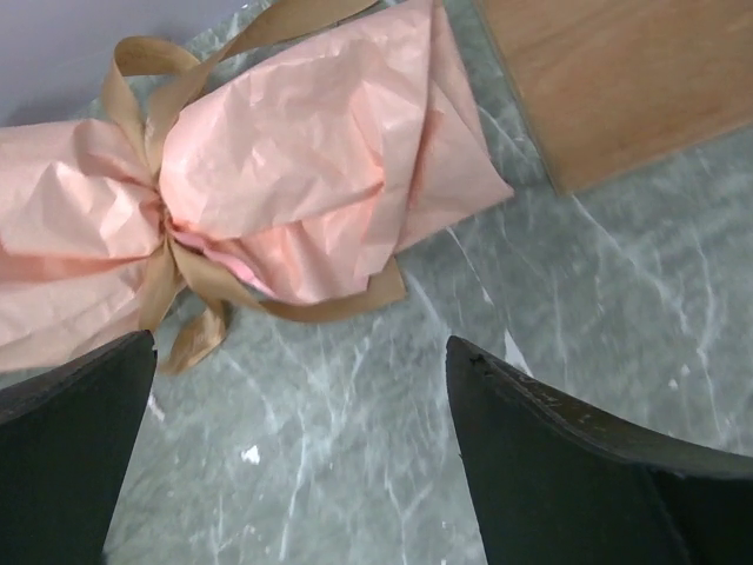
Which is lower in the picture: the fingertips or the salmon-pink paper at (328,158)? The fingertips
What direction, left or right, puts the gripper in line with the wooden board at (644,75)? Right
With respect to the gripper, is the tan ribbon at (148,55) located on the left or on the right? Left
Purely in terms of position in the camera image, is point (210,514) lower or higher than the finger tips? Lower
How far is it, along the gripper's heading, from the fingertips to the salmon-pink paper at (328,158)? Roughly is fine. About 14 cm
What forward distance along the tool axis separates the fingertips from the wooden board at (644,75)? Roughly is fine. About 20 cm
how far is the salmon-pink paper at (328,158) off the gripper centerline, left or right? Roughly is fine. 1 cm to the right
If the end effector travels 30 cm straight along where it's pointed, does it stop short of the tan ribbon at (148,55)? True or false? False
